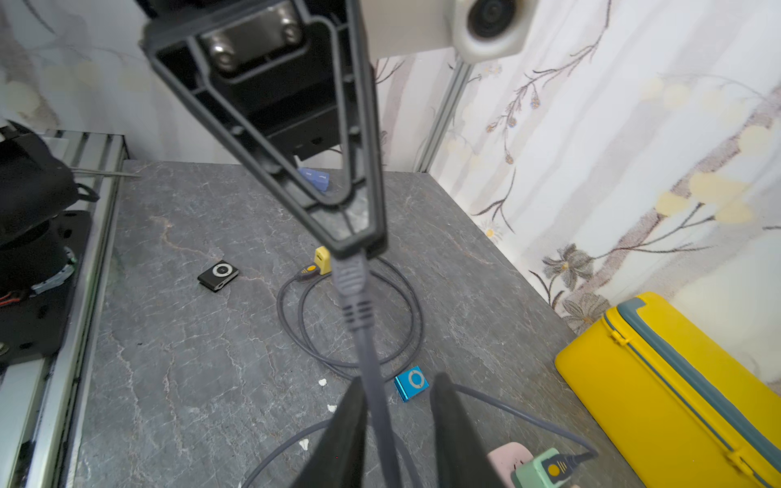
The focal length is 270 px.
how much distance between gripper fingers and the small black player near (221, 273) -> approx 377mm
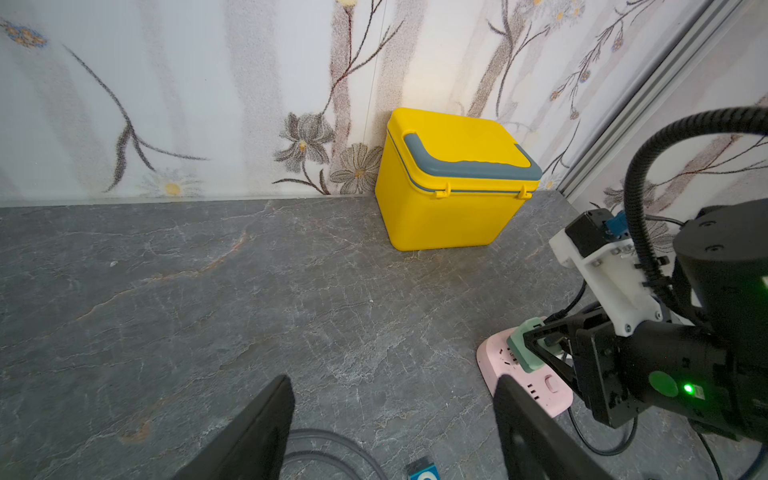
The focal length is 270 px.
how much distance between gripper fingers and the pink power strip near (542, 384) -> approx 312mm
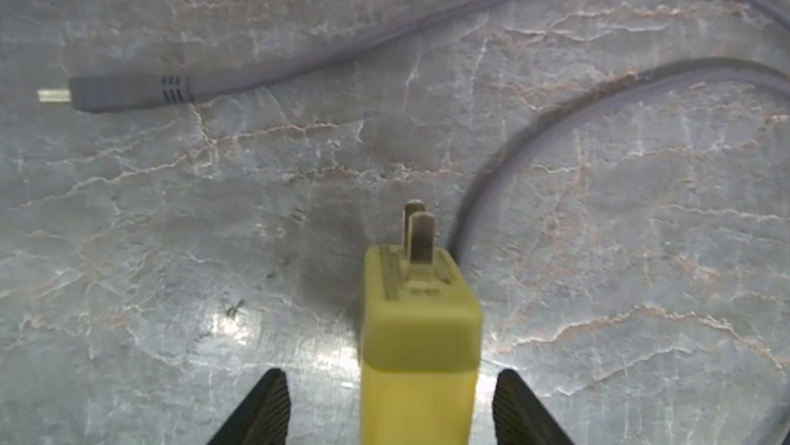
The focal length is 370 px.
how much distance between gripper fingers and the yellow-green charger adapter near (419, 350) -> approx 20mm
